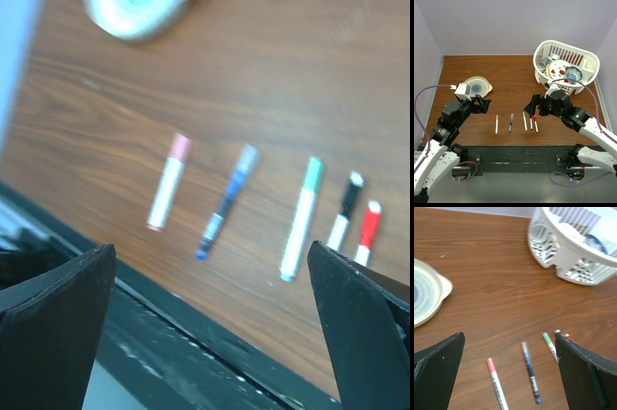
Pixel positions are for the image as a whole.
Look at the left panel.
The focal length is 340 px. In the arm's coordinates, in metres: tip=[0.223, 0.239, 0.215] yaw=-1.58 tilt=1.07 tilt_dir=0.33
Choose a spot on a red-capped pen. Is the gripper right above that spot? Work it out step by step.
Red-capped pen: at (367, 230)
Going straight down, the gripper lands at: (322, 246)
Offset right in the image ≈ 0.043 m
Offset up in the image ≈ 0.014 m
Image right, in the arm's axes = (cos(yaw), sin(yaw)) = (cos(-1.58), sin(-1.58)) = (-0.009, -1.000)
Image up, in the arm's axes = (-sin(yaw), cos(yaw)) = (1.000, -0.009)
Move = offset right × image right + offset up × image up = 0.043 × (-0.009, -1.000) + 0.014 × (1.000, -0.009) = (0.014, -0.043) m
New position = tip + move = (0.223, 0.239) + (0.014, -0.043) = (0.237, 0.196) m
Length of the move = √(0.014² + (-0.043)²) = 0.045 m
Lined up (within 0.02 m)? 0.045 ≥ 0.02, so no
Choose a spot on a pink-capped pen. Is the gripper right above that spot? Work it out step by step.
Pink-capped pen: at (168, 181)
Going straight down, the gripper lands at: (322, 246)
Offset right in the image ≈ -0.183 m
Offset up in the image ≈ 0.080 m
Image right, in the arm's axes = (cos(yaw), sin(yaw)) = (cos(-1.58), sin(-1.58)) = (-0.009, -1.000)
Image up, in the arm's axes = (-sin(yaw), cos(yaw)) = (1.000, -0.009)
Move = offset right × image right + offset up × image up = -0.183 × (-0.009, -1.000) + 0.080 × (1.000, -0.009) = (0.082, 0.182) m
New position = tip + move = (0.223, 0.239) + (0.082, 0.182) = (0.305, 0.421) m
Length of the move = √(0.082² + 0.182²) = 0.200 m
Lined up (within 0.02 m)? 0.200 ≥ 0.02, so no
